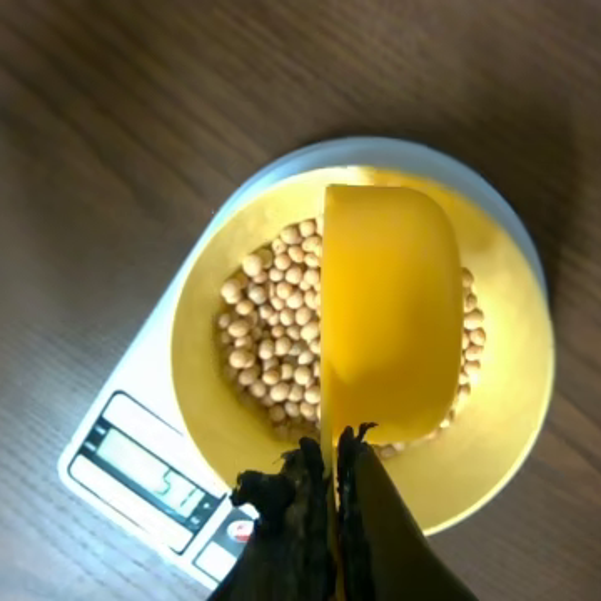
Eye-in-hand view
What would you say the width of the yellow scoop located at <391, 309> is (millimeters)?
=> 32 millimeters
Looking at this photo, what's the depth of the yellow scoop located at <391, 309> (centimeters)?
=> 11.4 centimeters
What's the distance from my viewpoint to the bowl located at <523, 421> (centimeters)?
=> 16.9 centimeters
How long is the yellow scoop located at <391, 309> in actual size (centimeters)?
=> 5.6 centimeters
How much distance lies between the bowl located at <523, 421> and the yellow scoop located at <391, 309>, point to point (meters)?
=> 0.082 meters
